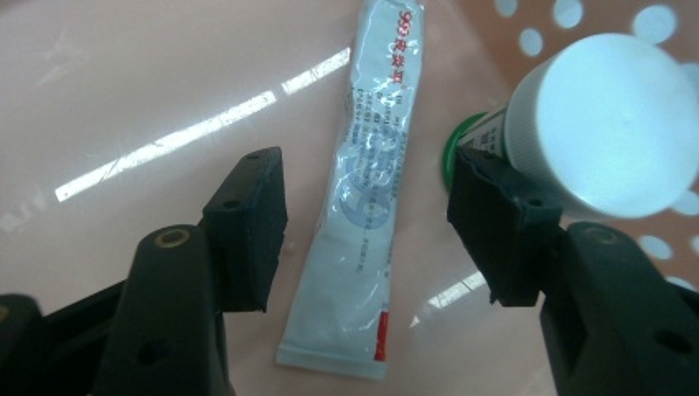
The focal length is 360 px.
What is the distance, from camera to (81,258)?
111mm

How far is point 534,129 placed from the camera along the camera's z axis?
0.243 feet

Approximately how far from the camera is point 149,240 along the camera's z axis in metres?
0.07

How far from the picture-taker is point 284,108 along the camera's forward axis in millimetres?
122

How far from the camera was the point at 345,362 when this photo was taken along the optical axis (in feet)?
0.37

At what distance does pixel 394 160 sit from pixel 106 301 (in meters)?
0.08

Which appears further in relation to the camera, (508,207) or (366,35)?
(366,35)

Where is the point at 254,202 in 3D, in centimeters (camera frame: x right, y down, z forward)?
(-2.0, 0.1, 7.5)

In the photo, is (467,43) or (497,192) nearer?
(497,192)

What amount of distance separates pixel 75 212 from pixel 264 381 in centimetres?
8.1

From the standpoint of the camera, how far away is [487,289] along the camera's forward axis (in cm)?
12.6

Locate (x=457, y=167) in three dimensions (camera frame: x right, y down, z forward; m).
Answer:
(0.028, -0.008, 0.094)

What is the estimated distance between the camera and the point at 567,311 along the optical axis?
6.5 cm

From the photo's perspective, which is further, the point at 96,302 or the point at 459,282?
the point at 459,282

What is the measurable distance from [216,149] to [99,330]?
0.226 ft

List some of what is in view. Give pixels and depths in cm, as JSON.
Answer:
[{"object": "tube", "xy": [363, 198], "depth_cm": 11.4}]

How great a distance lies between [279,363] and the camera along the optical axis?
0.378 ft

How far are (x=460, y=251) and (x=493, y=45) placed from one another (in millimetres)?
74
